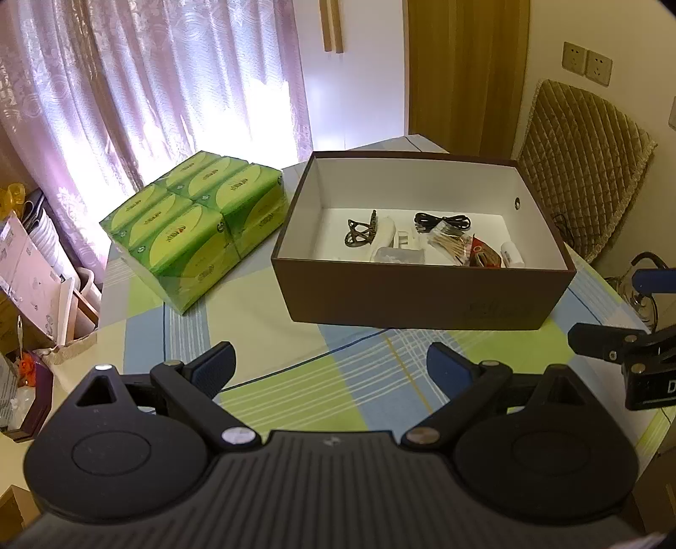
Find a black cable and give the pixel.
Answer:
(442, 220)

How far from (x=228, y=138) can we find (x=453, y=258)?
1297 mm

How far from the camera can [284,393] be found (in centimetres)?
35.1

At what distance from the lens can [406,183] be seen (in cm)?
51.1

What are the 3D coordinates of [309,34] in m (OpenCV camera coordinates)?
(-0.095, -0.947, 1.008)

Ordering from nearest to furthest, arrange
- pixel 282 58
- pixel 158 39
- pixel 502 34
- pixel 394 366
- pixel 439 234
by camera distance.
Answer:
pixel 394 366, pixel 439 234, pixel 502 34, pixel 158 39, pixel 282 58

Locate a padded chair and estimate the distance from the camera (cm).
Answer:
(587, 186), 68.7 cm

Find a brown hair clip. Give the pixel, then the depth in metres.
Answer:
(359,232), 0.513 metres

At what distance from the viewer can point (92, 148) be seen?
101.0 cm

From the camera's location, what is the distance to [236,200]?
454mm

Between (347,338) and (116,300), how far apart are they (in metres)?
0.415

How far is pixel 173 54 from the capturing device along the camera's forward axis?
0.987m

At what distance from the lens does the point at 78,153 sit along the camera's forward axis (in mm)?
1000

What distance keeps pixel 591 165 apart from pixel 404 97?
0.590m

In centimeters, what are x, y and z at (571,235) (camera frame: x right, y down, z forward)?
(77.7, -11.0, 80.7)

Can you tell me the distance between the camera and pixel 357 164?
49.9cm

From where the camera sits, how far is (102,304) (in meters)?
0.462

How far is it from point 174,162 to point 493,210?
4.466 feet

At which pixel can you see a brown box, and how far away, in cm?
(422, 295), 33.9 cm

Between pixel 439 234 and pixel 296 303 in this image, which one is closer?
pixel 296 303

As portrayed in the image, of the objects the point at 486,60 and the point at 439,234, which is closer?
the point at 439,234
